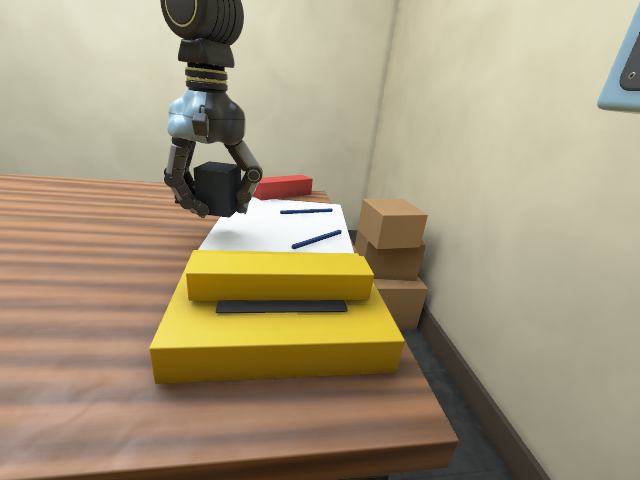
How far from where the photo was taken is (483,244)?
122.0 cm

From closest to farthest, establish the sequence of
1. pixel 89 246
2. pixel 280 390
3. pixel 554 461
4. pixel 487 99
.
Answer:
pixel 280 390, pixel 89 246, pixel 554 461, pixel 487 99

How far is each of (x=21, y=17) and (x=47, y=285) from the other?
2.40m

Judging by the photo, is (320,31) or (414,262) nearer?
(414,262)

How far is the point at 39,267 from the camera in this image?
0.45 metres

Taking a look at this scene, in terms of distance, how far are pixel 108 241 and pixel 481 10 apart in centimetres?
153.2

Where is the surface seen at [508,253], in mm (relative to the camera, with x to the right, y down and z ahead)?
(643, 46, 1094)

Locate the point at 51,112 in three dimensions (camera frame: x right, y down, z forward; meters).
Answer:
(-1.736, -0.825, 2.076)

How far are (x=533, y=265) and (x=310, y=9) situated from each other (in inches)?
78.73

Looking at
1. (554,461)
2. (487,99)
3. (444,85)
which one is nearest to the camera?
(554,461)

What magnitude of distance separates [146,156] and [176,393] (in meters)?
2.38

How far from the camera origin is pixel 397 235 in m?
1.41

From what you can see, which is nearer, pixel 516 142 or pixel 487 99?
pixel 516 142

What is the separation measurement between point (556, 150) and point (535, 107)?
6.83 inches

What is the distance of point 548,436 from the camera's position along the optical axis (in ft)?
3.03

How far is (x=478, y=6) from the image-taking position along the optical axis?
1.29 metres

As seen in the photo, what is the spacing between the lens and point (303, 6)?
2.03m

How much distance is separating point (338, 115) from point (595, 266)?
1.90 meters

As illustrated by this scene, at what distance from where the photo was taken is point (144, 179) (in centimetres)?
233.6

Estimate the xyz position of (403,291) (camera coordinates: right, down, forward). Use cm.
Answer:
(39.6, 24.4, 152.4)

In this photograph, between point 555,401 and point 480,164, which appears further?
point 480,164

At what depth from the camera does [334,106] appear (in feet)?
7.58

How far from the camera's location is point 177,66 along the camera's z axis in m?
2.07
